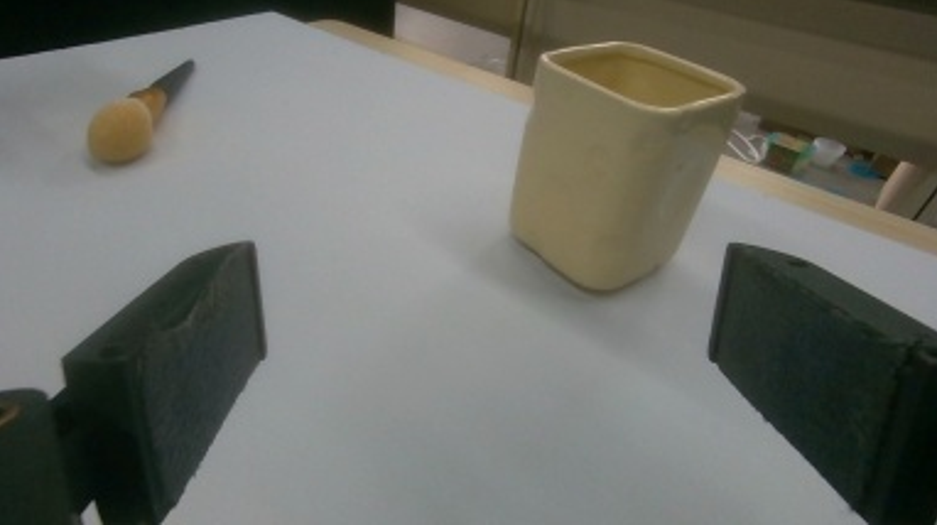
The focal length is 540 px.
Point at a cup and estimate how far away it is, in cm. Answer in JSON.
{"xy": [634, 114], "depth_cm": 22.8}
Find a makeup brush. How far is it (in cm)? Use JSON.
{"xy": [123, 121], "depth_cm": 34.8}
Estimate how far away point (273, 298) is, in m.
0.267
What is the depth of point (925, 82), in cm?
119.4
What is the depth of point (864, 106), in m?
1.281
